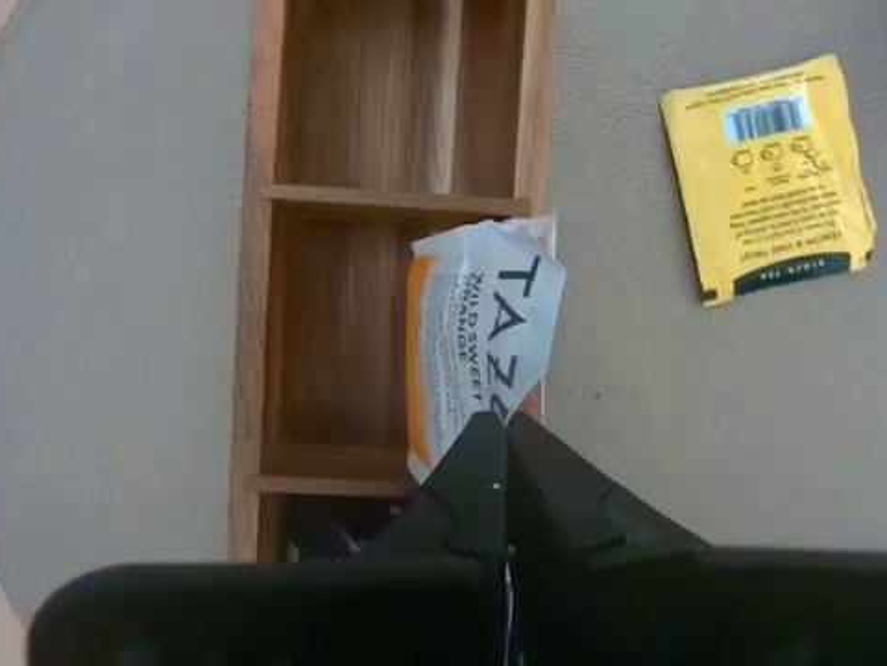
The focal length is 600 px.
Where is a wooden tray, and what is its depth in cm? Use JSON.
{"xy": [401, 95], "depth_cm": 19.6}
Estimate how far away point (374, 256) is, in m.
0.20
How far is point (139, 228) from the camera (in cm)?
20.0
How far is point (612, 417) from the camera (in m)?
0.21
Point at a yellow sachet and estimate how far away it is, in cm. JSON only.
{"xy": [758, 128], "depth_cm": 20.4}
